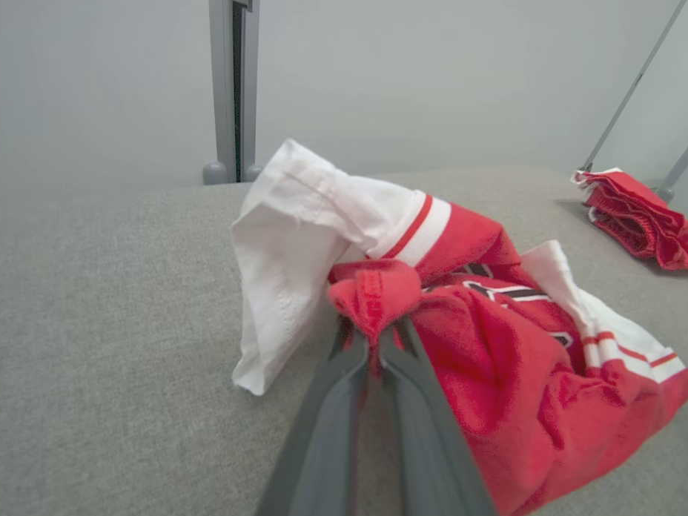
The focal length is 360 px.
* **the surface at 227,493 → the surface at 517,140 length:** 0.986 m
* **the surface at 584,53 → the surface at 88,453 length:** 1.098 m
* **the surface at 246,434 → the surface at 651,465 length:** 0.230 m
* **depth at the surface at 584,53:** 0.808 m
* **the surface at 246,434 depth:** 0.170 m
* **the surface at 517,140 z-depth:** 0.903 m
* **farthest of the surface at 227,493 and the surface at 651,465:** the surface at 651,465
